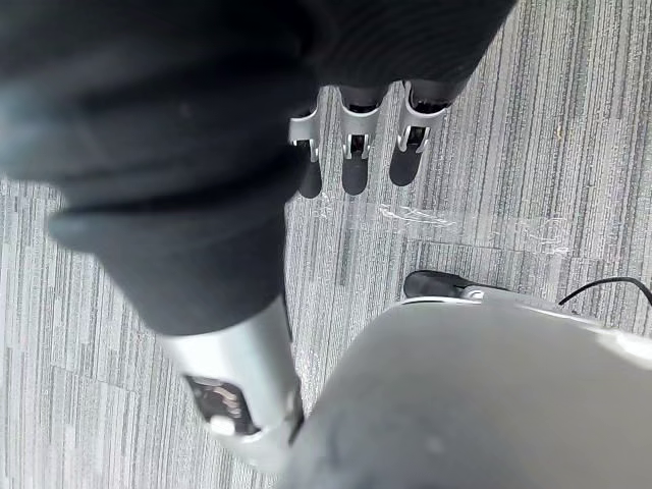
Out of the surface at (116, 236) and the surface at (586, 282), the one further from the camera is the surface at (586, 282).
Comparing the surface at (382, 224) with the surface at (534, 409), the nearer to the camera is the surface at (534, 409).
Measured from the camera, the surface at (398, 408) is 8.4 centimetres away.
